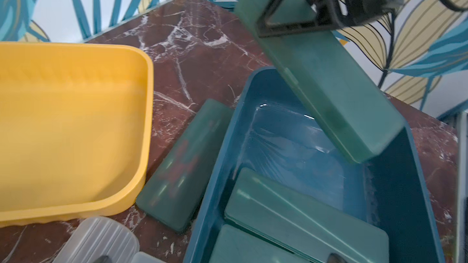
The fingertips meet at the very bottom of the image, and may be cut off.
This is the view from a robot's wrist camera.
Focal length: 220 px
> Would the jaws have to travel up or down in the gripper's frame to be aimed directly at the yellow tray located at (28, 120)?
down
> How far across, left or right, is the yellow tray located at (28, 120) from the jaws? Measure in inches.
left 11.4 in
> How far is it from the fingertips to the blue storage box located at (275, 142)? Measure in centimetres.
29.2 cm
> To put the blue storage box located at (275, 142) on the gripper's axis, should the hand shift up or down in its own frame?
down
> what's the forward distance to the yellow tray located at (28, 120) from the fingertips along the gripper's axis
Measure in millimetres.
247 mm
